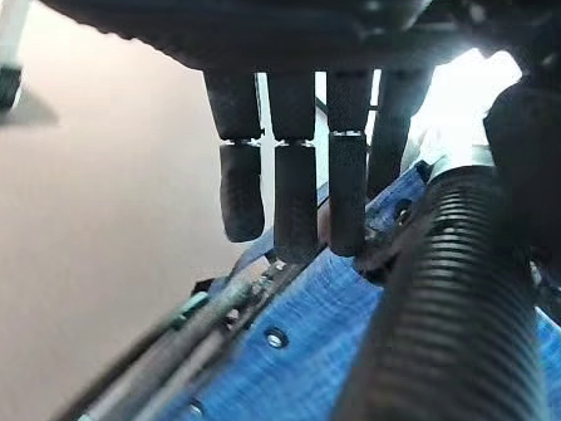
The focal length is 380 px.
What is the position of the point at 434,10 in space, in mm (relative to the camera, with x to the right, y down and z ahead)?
(27, -35, 63)

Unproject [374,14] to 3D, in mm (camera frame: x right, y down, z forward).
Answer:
(15, -32, 60)

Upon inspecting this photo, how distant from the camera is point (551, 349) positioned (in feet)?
0.384

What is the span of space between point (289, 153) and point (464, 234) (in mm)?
73

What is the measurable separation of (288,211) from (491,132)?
76 millimetres

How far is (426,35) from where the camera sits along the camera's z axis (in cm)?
7.2

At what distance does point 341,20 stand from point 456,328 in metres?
0.051

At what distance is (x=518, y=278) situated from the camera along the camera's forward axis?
5.7cm

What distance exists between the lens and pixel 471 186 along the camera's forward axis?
2.85 inches

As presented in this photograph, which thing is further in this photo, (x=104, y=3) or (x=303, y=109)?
(x=303, y=109)

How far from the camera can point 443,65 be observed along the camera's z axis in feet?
0.292

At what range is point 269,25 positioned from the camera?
6.4 cm

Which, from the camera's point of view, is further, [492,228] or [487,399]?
[492,228]

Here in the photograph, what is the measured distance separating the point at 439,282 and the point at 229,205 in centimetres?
8.9

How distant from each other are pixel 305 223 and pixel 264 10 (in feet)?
0.248

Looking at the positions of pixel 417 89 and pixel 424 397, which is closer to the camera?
pixel 424 397

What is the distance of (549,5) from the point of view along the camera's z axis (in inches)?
1.98

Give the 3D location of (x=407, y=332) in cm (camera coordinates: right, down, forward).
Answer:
(1.7, 1.6, 4.9)

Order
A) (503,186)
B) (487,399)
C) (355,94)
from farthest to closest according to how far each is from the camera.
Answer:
(355,94) > (503,186) > (487,399)

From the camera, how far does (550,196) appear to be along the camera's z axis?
0.056 m

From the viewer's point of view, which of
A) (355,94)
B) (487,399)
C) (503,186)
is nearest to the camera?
(487,399)

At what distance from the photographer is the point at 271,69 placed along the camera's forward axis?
0.287 ft
